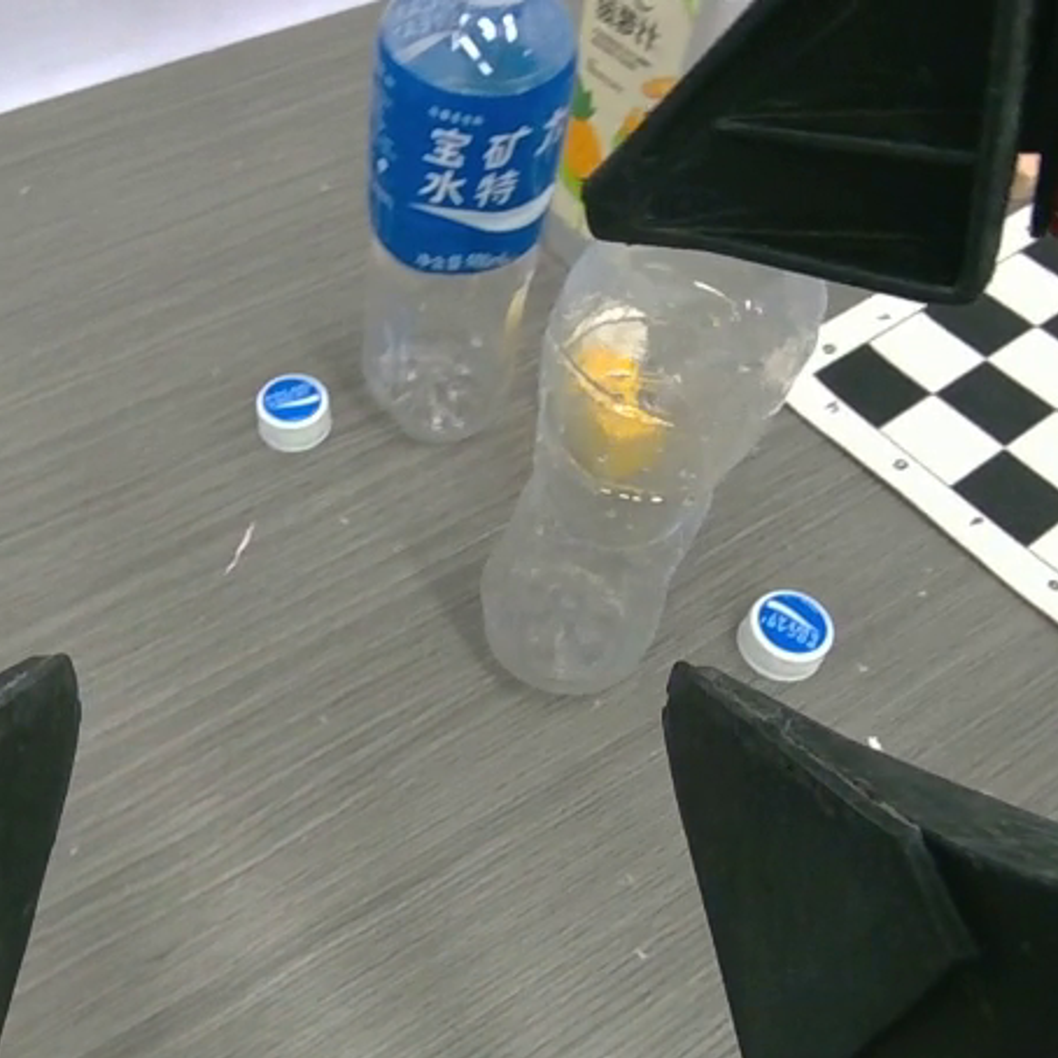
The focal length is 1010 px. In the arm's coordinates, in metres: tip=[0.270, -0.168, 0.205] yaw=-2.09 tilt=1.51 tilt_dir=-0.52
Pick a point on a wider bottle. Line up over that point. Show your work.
Wider bottle: at (471, 71)
Where the gripper would land: (376, 996)
Gap right in the picture: about 0.028 m
Gap up in the picture: about 0.204 m
Picture right, in the arm's axes = (cos(yaw), sin(yaw)) = (cos(-2.09), sin(-2.09)) = (-0.496, -0.868)
Picture up, in the arm's axes = (-sin(yaw), cos(yaw)) = (0.868, -0.496)
Move = gap right * picture right + gap up * picture up = 0.028 * (-0.496, -0.868) + 0.204 * (0.868, -0.496) = (0.163, -0.125) m
Goal = tip + move = (0.270, -0.168) + (0.163, -0.125) = (0.433, -0.293) m
Length of the move = sqrt(0.163^2 + (-0.125)^2) = 0.205 m
Lined up to begin with (within 0.02 m)? 0.205 >= 0.02, so no
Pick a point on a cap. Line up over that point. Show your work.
Cap: at (788, 628)
Where the gripper would land: (376, 996)
Gap right in the picture: about 0.146 m
Gap up in the picture: about 0.117 m
Picture right, in the arm's axes = (cos(yaw), sin(yaw)) = (cos(-2.09), sin(-2.09)) = (-0.496, -0.868)
Picture up, in the arm's axes = (-sin(yaw), cos(yaw)) = (0.868, -0.496)
Move = gap right * picture right + gap up * picture up = 0.146 * (-0.496, -0.868) + 0.117 * (0.868, -0.496) = (0.029, -0.185) m
Goal = tip + move = (0.270, -0.168) + (0.029, -0.185) = (0.299, -0.353) m
Length of the move = sqrt(0.029^2 + (-0.185)^2) = 0.187 m
Lined up to begin with (within 0.02 m)? 0.187 >= 0.02, so no
